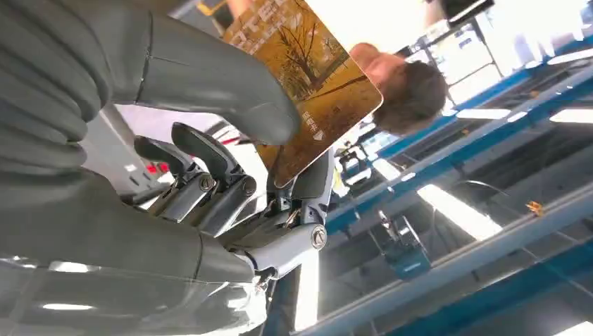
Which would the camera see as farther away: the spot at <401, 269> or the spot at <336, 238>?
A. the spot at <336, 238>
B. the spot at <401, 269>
A
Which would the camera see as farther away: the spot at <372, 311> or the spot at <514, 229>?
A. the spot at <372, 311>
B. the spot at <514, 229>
A
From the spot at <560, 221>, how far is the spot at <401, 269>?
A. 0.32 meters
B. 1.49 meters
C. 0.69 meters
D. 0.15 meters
C
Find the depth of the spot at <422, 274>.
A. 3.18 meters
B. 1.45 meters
B
